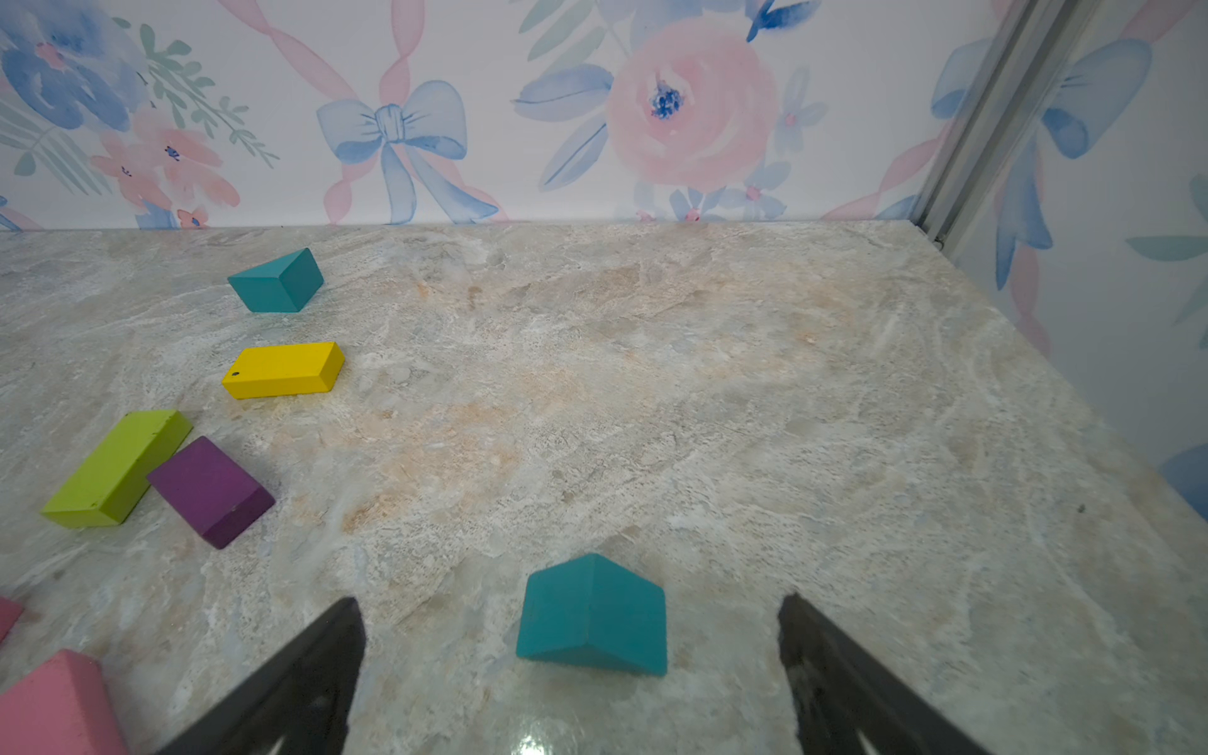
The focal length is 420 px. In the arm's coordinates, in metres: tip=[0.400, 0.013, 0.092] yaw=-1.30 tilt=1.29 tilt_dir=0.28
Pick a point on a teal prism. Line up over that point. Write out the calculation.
Teal prism: pixel (591, 615)
Spot straight below the gripper: (589, 711)
Error right in the picture ≈ 0.002 m
Error up in the picture ≈ 0.020 m
Picture right, in the arm's axes = (cos(yaw), sin(yaw)) = (cos(-1.30), sin(-1.30)) = (0.267, -0.964)
Picture up, in the arm's axes = (-sin(yaw), cos(yaw)) = (0.964, 0.267)
Move = error right * picture right + error up * picture up = 0.002 * (0.267, -0.964) + 0.020 * (0.964, 0.267) = (0.020, 0.003) m
New position = tip + move = (0.400, 0.013) + (0.020, 0.003) = (0.420, 0.016) m
Distance to move = sqrt(0.020^2 + 0.003^2) = 0.02022 m
Already lined up (within 0.02 m)? 0.02022 >= 0.02, so no
